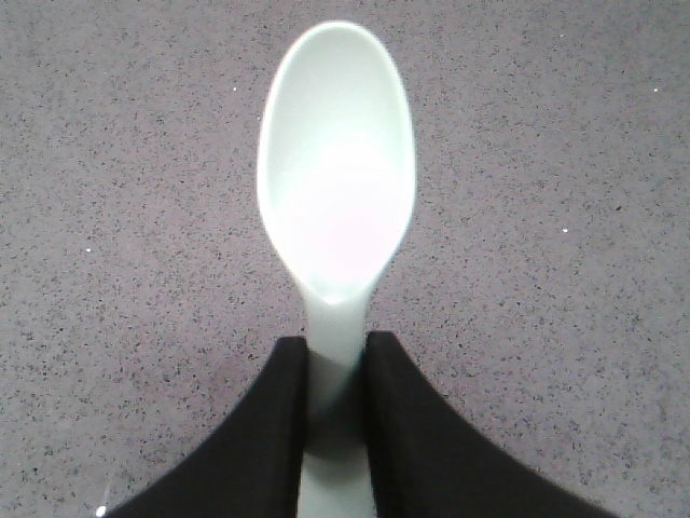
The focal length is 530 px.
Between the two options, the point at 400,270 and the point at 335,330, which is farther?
the point at 400,270

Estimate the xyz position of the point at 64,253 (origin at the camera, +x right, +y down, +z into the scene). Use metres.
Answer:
(-0.197, 0.013, 0.392)

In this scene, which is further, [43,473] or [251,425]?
[43,473]

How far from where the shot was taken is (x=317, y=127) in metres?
0.11

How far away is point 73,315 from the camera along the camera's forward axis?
1.221ft

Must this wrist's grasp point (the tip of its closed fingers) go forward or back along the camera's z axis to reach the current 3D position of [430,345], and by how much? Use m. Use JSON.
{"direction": "forward", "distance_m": 0.261}

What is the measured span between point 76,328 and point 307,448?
0.31m

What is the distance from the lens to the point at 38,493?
32.4 cm

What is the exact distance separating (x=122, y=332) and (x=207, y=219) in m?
0.10

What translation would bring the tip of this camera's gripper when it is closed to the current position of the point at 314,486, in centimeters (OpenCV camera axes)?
(-0.5, 2.7, 0.0)

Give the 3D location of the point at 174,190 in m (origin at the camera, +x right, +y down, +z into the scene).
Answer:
(-0.126, -0.035, 0.422)

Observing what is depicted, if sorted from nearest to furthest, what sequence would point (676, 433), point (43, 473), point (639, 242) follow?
point (43, 473) < point (676, 433) < point (639, 242)

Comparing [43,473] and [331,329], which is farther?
[43,473]

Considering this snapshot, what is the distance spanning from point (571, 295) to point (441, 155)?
0.15 m

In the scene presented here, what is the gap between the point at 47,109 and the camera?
17.58 inches

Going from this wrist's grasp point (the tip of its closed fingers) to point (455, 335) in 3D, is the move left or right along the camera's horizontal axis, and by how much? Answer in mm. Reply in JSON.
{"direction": "right", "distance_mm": 88}

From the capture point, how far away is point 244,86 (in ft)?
1.55

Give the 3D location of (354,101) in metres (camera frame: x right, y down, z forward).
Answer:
(0.004, -0.027, 0.109)

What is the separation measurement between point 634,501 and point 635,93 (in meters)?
0.35

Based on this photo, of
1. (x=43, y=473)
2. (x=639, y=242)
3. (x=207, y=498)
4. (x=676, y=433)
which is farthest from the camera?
(x=639, y=242)

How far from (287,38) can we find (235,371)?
1.021ft

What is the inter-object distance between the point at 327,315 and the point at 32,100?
439mm

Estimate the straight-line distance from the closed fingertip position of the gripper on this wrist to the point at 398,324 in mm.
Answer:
272

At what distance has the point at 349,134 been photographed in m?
0.11

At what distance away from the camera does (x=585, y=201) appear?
1.457ft

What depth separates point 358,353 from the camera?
114mm

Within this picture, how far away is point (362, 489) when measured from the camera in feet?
0.40
